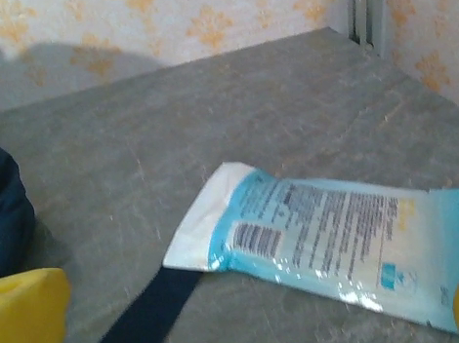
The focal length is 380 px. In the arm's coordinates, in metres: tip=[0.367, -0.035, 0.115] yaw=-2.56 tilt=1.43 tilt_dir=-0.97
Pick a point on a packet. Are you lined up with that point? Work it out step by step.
Packet: pixel (387, 250)
Spot straight below the gripper: below the image
Gap right in the image: about 0.054 m
Gap up in the image: about 0.084 m
Image right, in the arm's axes = (cos(yaw), sin(yaw)) = (cos(-2.56), sin(-2.56)) = (-0.836, -0.549)
Image up, in the arm's axes = (-sin(yaw), cos(yaw)) = (0.549, -0.836)
Move = gap right * image right + gap up * image up = 0.054 * (-0.836, -0.549) + 0.084 * (0.549, -0.836) = (0.001, -0.100) m
New position = tip + move = (0.367, -0.035) + (0.001, -0.100) = (0.368, -0.135) m
Length of the move = sqrt(0.001^2 + (-0.100)^2) = 0.100 m
Lined up (within 0.02 m)? 0.100 >= 0.02, so no
